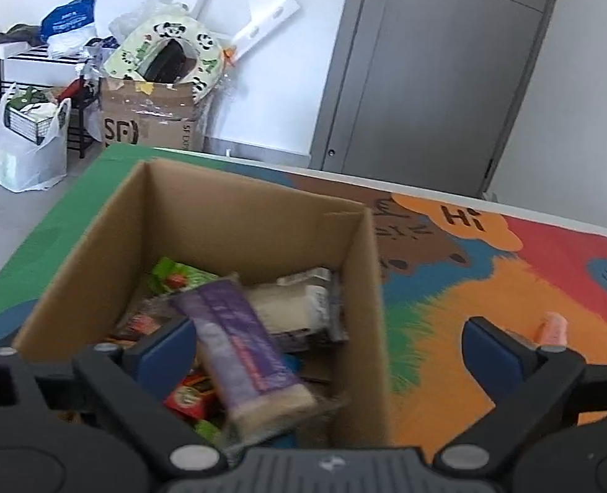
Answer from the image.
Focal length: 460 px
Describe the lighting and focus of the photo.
The scene is brightly and evenly lit, but the image is slightly soft and blurry.
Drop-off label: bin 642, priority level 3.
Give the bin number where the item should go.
The item should go in bin 642.
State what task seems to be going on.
Picking packets from or packing them into a box
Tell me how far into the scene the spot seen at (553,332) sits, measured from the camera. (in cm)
roughly 35.1 centimeters
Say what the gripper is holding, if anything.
Nothing; its jaws are open
